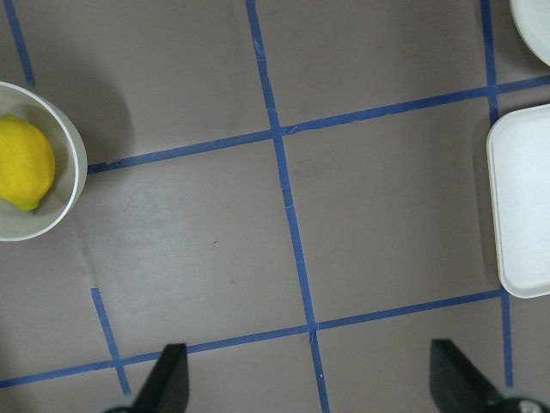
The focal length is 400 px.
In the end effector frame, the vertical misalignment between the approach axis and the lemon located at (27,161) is 3.0 in up.
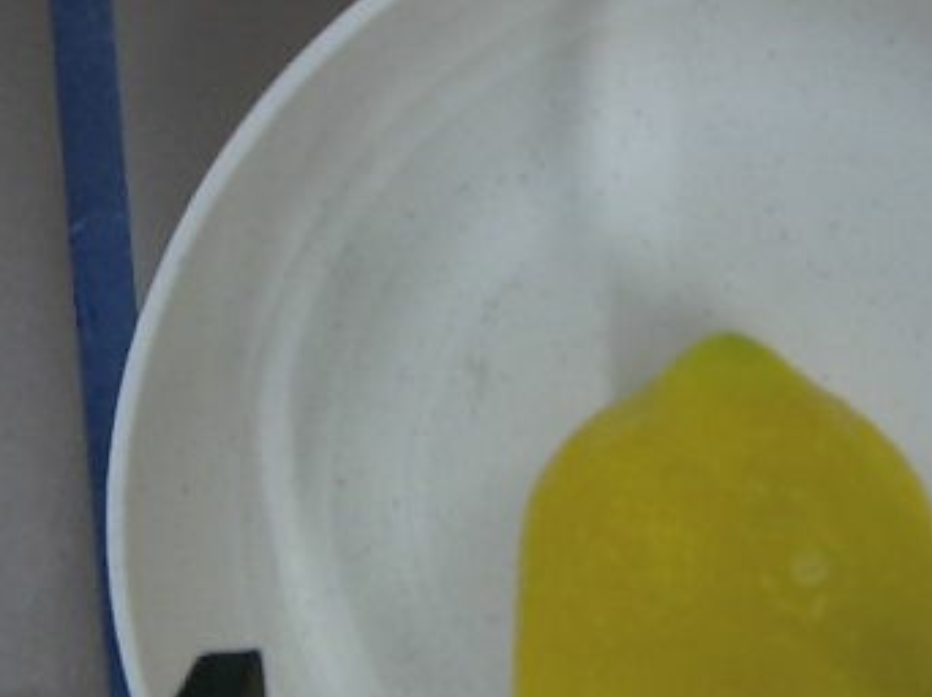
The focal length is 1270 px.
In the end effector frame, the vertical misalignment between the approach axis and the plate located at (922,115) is 2.7 in up.
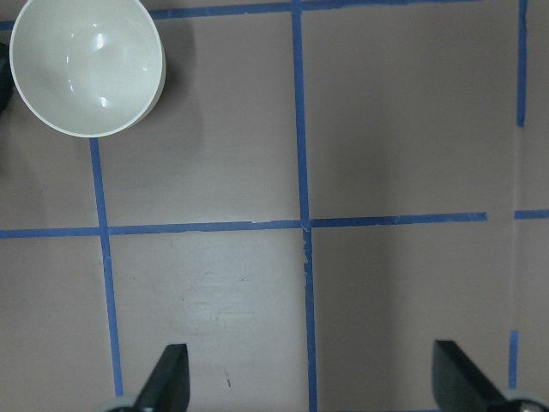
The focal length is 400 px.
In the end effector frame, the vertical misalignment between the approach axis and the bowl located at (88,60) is 7.5 in up.
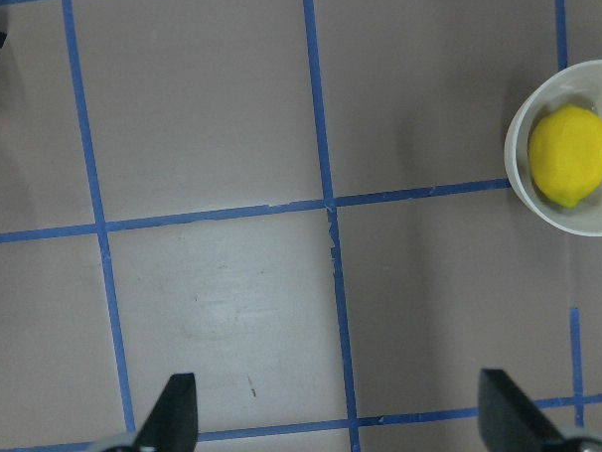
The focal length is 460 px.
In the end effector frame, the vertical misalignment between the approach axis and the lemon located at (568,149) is 3.4 in up.
